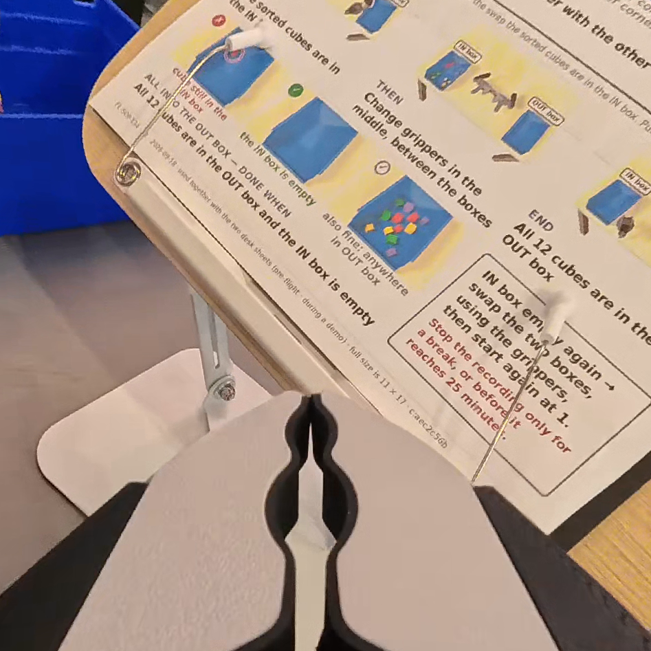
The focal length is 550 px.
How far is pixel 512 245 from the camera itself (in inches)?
8.93

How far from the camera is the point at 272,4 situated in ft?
0.949

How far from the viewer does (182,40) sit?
0.292 metres

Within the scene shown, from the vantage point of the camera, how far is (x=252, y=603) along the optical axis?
0.068 meters

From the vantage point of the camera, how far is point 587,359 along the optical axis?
206mm

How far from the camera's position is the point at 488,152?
0.242 m

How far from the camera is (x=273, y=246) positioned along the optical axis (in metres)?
0.243

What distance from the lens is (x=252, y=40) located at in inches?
10.71

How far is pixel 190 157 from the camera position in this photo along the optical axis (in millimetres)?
267

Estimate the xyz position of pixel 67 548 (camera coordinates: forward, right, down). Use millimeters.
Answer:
(76, -39, 34)
